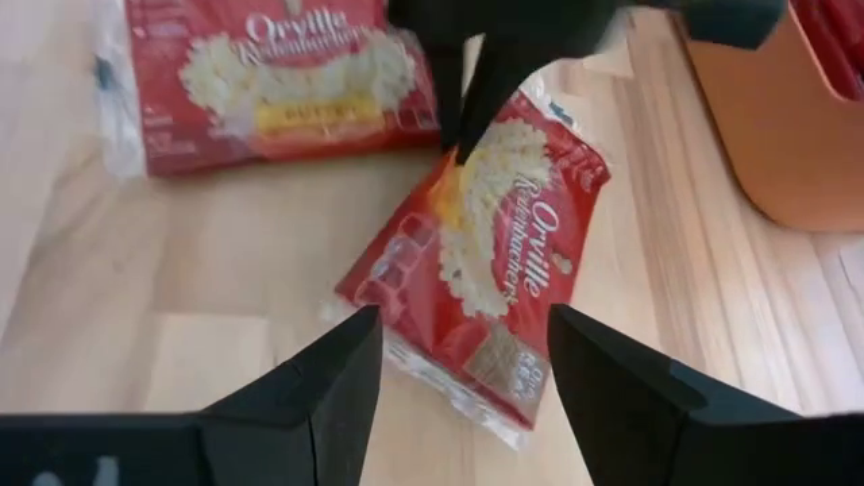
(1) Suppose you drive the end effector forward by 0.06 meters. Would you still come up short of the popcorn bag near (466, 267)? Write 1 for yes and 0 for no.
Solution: 1
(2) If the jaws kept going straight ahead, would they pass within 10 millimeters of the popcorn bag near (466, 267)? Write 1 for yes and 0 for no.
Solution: 0
